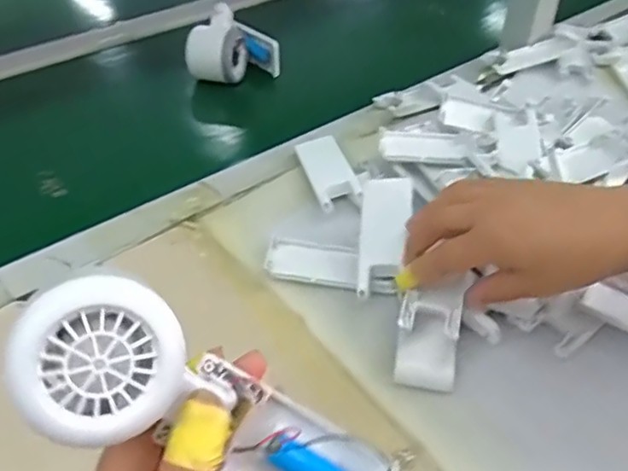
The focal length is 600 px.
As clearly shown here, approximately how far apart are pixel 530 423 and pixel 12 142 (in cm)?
137.4

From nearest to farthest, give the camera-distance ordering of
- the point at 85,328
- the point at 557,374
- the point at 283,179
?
the point at 85,328 → the point at 557,374 → the point at 283,179

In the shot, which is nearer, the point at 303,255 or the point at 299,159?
the point at 303,255

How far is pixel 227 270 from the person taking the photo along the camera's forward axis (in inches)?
18.66

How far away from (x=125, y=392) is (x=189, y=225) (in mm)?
304

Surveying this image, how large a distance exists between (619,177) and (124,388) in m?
0.45

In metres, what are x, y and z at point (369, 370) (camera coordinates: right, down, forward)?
(0.038, 0.092, 0.410)

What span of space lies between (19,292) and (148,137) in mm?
795

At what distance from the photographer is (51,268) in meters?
0.47

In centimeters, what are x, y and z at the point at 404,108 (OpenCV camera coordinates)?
(9.0, -12.7, 60.4)

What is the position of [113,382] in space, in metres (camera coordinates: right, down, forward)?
(-0.068, 0.050, 0.206)

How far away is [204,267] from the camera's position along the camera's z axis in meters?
0.48

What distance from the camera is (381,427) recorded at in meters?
0.38

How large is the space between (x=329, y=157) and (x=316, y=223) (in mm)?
80

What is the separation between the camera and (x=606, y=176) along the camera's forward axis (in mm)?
511

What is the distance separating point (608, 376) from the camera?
40.4 cm

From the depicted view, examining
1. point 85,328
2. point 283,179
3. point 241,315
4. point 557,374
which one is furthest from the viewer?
point 283,179

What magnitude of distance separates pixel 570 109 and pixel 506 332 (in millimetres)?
269

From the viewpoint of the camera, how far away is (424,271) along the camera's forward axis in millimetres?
402

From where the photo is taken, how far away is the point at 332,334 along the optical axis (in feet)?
1.41

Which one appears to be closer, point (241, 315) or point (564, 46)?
point (241, 315)

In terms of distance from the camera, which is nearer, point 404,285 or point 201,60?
point 404,285

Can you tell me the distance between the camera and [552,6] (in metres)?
0.66
